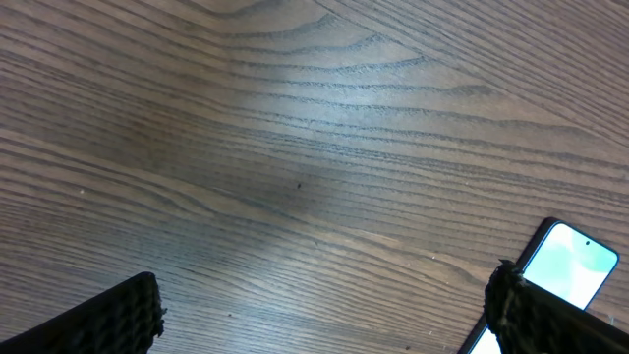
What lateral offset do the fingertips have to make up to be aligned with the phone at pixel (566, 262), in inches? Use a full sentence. Lining my fingers up with the phone at pixel (566, 262) takes a sideways move of 7.6 inches right.
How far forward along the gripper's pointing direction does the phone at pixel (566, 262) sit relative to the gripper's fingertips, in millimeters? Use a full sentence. The approach-axis offset between the TCP and the phone at pixel (566, 262) is 120 millimeters.
